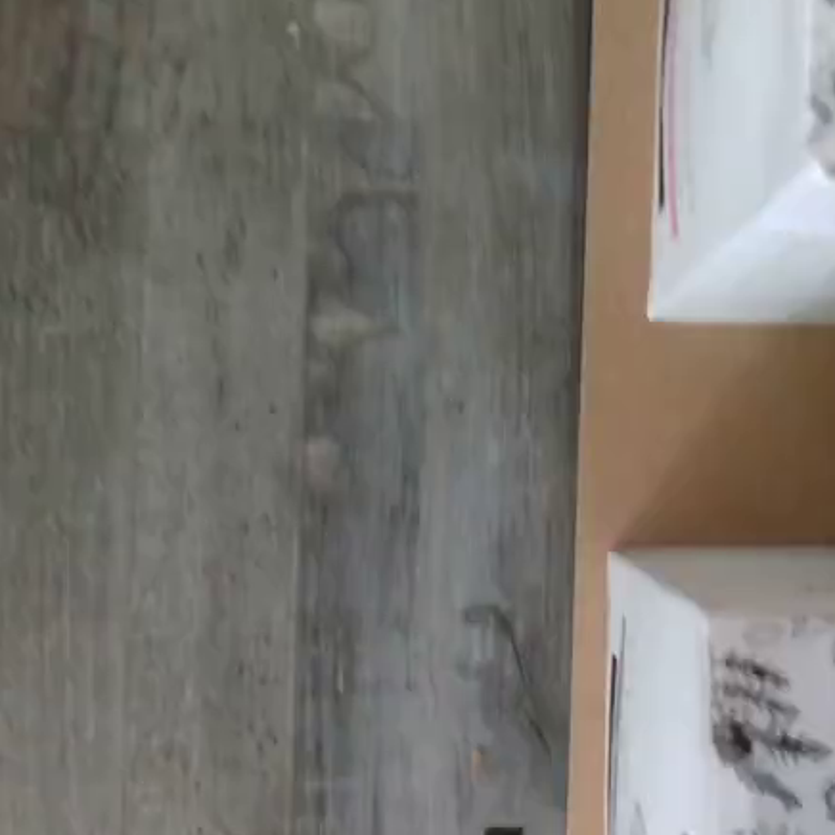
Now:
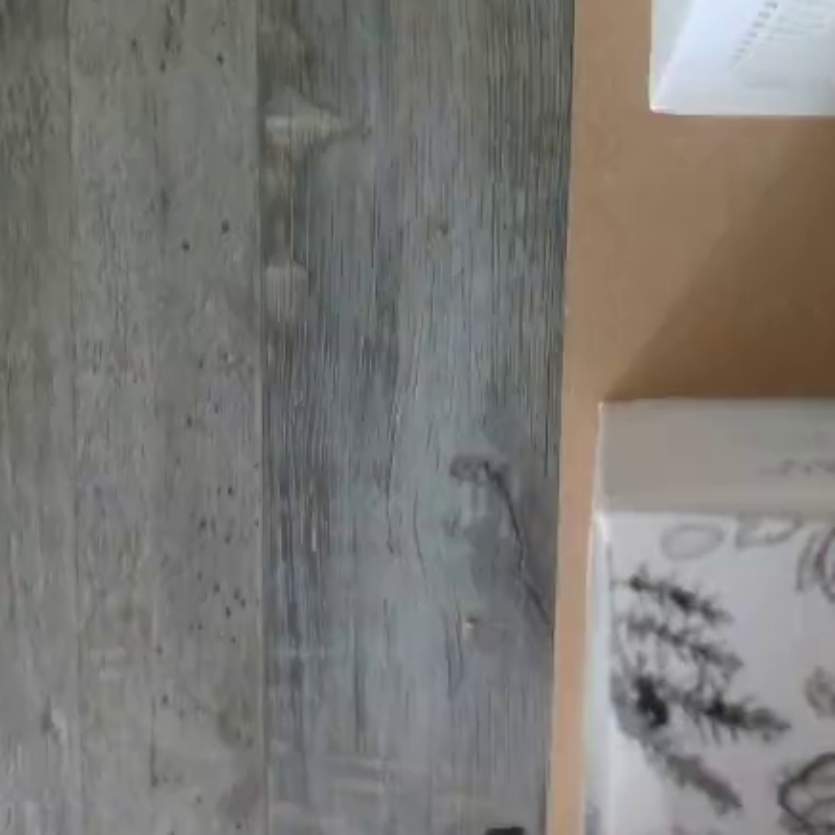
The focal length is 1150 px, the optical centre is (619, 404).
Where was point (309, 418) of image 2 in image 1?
[339, 573]
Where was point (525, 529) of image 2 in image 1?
[528, 669]
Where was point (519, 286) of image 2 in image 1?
[524, 456]
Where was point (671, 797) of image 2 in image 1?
[755, 802]
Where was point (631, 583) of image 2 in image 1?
[725, 662]
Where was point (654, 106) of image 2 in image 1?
[650, 316]
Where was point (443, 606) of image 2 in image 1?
[454, 741]
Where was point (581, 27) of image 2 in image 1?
[590, 254]
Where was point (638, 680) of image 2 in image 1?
[732, 725]
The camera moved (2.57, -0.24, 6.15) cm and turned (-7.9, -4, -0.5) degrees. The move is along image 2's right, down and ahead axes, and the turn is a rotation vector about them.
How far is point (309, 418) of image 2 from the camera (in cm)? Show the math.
Same point in image 1: (339, 573)
Lens distortion: small
Without the rotation = (339, 573) rotated by (7.9, 4, 0.5) degrees = (425, 410)
Disparity in x = 425 − 309 = 116 px
Pixels from centre = 425 − 619 = -194 px
Depth = (focal length × move right − pixels from centre × move ahead) / disparity = (1150 × 2.57 − (-194) × 6.15) / 116 = (2955.5 − (-1193.1)) / 116 = 4148.6 / 116 = 35.8 cm
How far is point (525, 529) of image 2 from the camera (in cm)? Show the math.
Same point in image 1: (528, 669)
Lens distortion: small
Without the rotation = (528, 669) rotated by (7.9, 4, 0.5) degrees = (608, 505)
Disparity in x = 608 − 525 = 83 px
Pixels from centre = 608 − 619 = -11 px
Depth = (focal length × move right − pixels from centre × move ahead) / disparity = (1150 × 2.57 − (-11) × 6.15) / 83 = (2955.5 − (-67.65)) / 83 = 3023.15 / 83 = 36.4 cm
